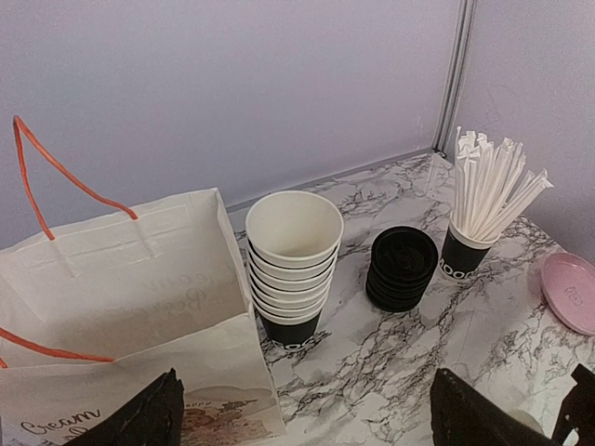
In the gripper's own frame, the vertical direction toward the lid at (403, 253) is down.
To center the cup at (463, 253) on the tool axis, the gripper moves 0.241 meters to the right and 0.127 meters down.
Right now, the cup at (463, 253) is 0.419 meters from the gripper tips.
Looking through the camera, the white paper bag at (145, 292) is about 0.247 meters away.
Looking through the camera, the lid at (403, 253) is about 0.409 meters away.
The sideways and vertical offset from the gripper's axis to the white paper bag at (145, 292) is 0.139 meters to the left and 0.066 meters down.
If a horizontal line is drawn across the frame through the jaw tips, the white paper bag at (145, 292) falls above it.
